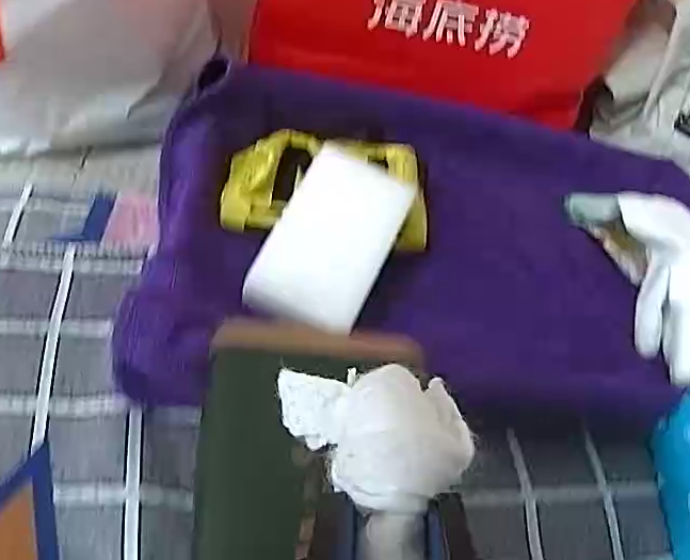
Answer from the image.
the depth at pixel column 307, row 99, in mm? Close to 386 mm.
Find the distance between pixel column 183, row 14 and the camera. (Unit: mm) The depth is 338 mm.
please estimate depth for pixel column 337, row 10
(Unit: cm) 36.2 cm.
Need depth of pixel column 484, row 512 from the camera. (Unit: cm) 26.4 cm.
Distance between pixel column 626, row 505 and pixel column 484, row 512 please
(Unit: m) approx 0.077 m
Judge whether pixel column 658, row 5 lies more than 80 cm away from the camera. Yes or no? no
